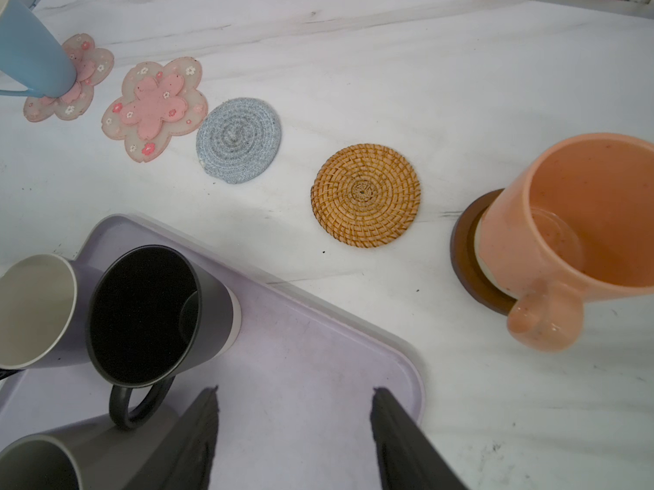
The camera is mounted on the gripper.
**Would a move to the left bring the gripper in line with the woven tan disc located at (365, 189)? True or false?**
false

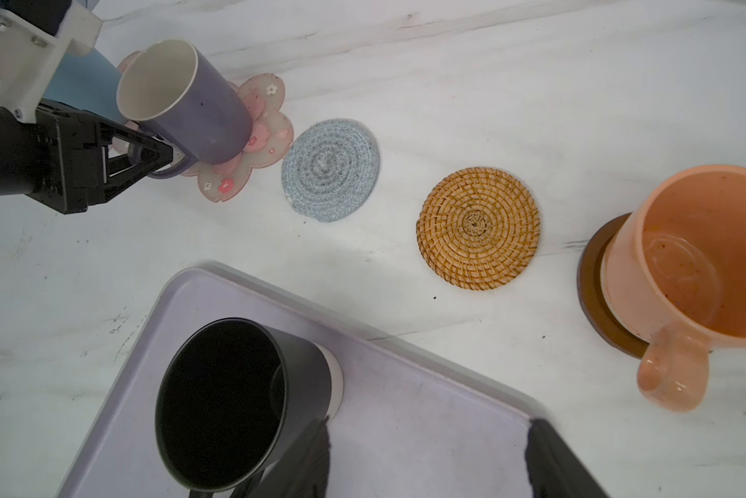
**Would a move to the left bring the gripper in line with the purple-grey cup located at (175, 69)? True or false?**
true

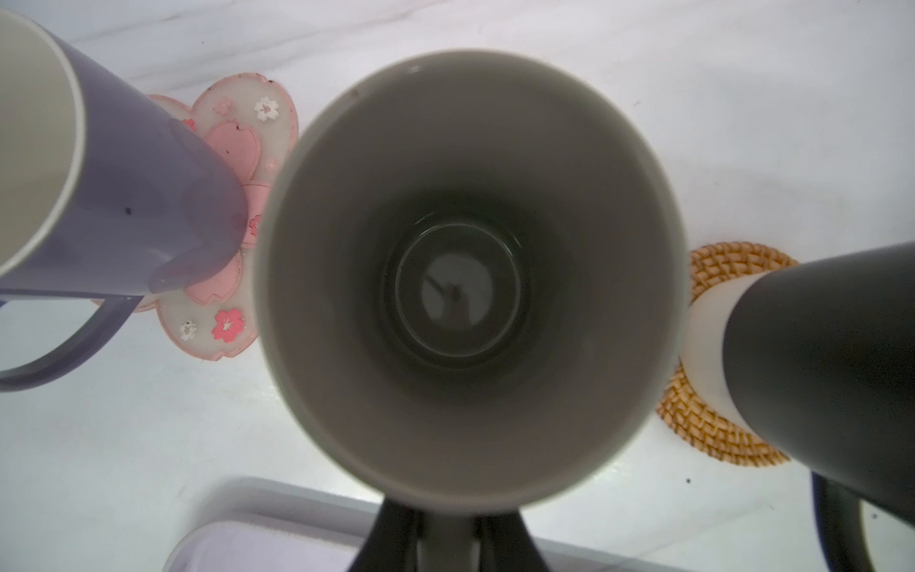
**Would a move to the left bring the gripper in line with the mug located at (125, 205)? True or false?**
true

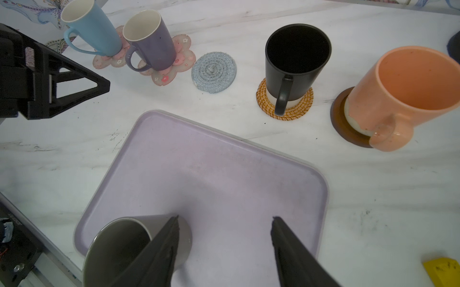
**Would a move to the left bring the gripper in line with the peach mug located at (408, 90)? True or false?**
false

